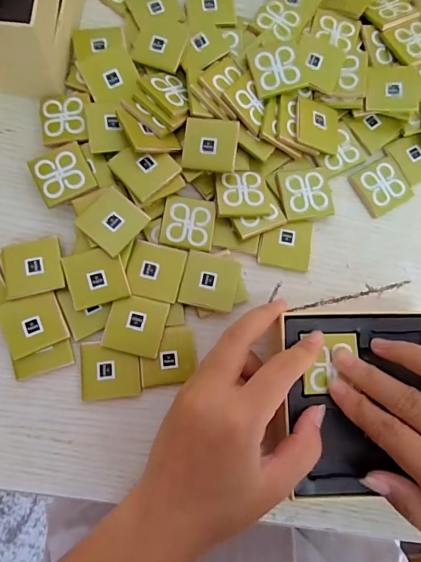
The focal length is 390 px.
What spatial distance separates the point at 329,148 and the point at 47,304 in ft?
0.73

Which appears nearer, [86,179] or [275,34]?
[86,179]

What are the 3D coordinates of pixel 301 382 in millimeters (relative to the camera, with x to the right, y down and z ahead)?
(55, 61, 235)

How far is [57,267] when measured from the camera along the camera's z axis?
0.830 feet

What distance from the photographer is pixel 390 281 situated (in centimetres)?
28.3

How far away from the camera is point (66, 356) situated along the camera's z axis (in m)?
0.25

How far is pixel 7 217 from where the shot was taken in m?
0.27

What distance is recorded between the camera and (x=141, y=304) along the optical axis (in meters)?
0.25

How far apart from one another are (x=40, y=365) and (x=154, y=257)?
0.326ft

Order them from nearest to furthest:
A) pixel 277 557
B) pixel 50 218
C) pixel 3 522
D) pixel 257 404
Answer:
1. pixel 257 404
2. pixel 50 218
3. pixel 277 557
4. pixel 3 522

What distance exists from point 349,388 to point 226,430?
8.1cm

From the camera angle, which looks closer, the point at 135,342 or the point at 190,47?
the point at 135,342

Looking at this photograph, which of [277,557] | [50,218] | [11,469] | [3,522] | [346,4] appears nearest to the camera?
[11,469]

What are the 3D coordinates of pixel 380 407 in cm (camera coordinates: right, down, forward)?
(9.4, 7.0, 21.8)

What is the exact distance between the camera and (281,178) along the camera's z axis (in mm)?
280

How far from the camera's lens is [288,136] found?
274 mm

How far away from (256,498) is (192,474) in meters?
0.04

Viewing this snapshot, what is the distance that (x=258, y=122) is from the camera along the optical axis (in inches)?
10.80

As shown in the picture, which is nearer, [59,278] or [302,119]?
[59,278]

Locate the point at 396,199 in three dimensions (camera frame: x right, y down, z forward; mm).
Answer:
(136, -59, 288)

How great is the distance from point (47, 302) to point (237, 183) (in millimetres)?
149

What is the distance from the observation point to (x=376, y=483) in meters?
0.21

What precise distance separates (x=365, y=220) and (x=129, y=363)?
194mm
